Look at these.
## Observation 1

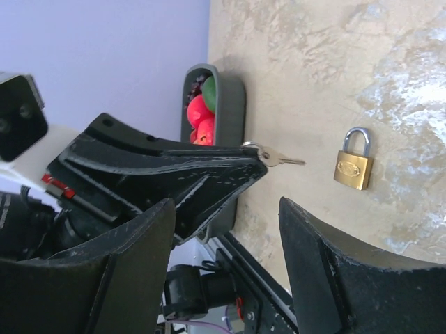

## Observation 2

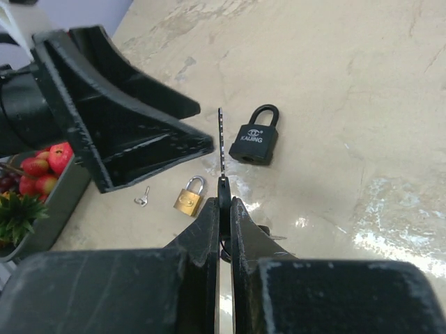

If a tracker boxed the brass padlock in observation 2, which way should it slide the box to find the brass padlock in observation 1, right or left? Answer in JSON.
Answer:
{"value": "right"}
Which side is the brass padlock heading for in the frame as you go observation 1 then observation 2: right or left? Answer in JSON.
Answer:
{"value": "left"}
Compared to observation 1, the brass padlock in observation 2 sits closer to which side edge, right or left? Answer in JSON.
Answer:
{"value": "left"}
